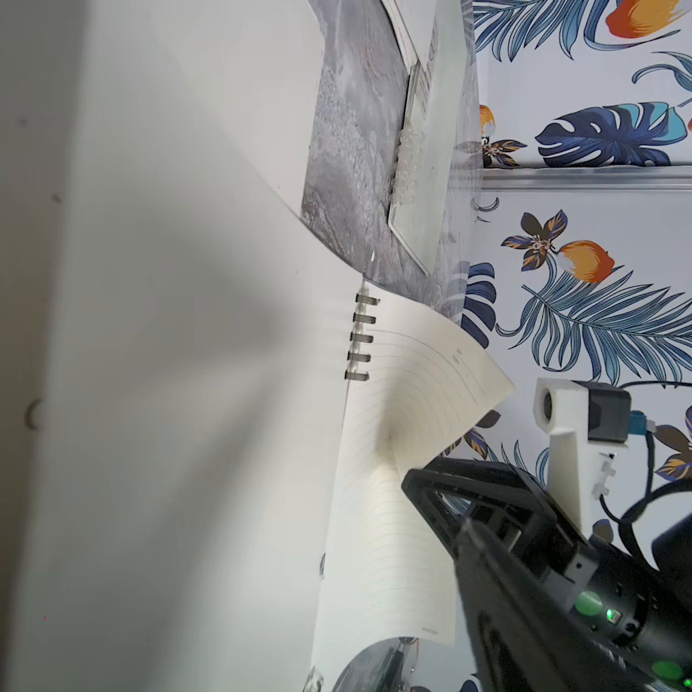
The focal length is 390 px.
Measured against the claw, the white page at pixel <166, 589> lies left.
